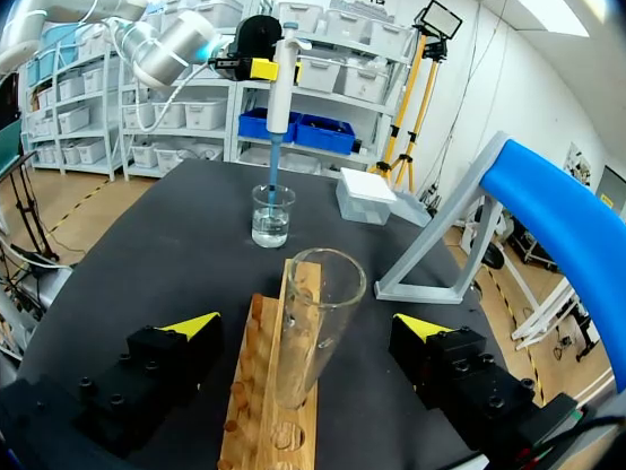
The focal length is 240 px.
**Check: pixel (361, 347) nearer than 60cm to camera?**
Yes

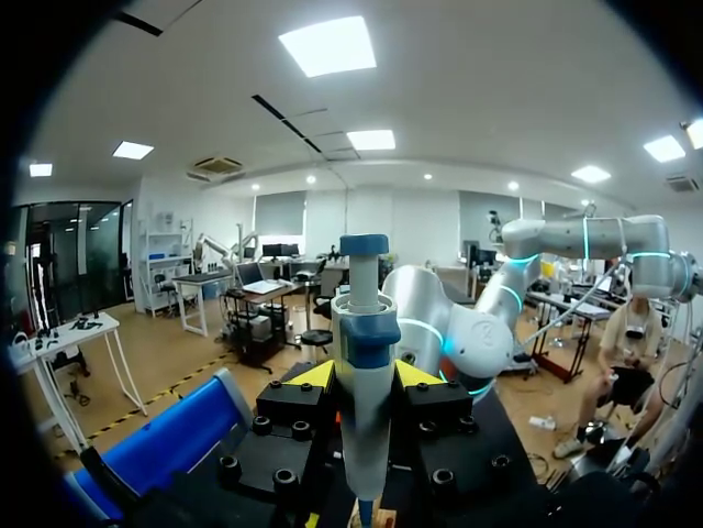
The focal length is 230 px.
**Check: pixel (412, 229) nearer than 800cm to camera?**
Yes

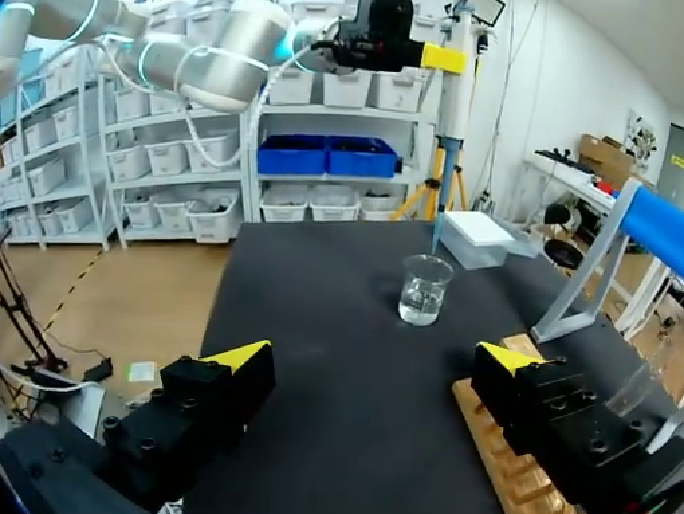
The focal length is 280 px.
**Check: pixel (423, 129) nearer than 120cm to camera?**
No

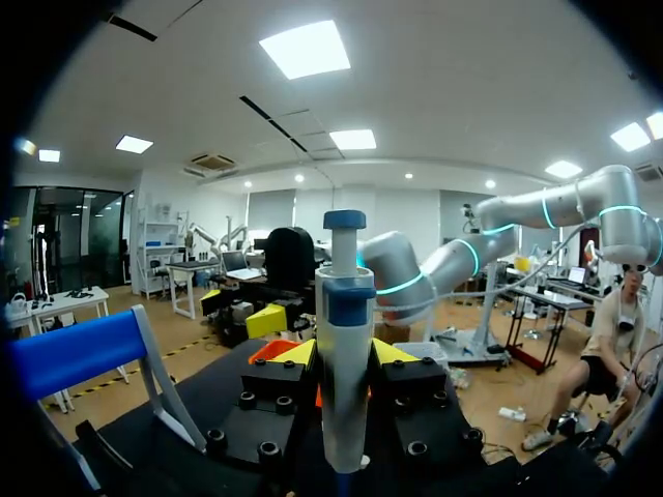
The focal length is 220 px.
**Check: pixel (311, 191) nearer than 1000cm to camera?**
Yes

